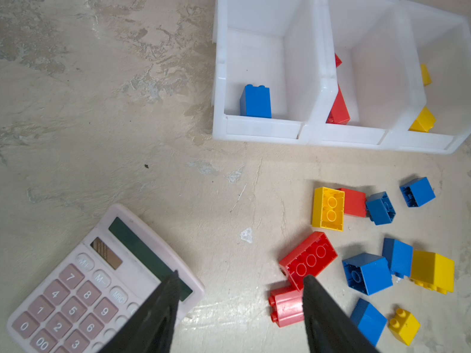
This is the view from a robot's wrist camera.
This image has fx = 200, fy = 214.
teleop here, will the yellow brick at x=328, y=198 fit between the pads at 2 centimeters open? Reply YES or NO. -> NO
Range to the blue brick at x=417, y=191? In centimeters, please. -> ~29.7 centimeters
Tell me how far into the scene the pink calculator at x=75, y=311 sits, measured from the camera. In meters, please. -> ~0.183 meters
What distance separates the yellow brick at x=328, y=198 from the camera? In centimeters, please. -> ~26.1 centimeters
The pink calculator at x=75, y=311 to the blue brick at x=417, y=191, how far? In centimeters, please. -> ~43.8 centimeters
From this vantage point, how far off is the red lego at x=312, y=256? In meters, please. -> ~0.243 meters
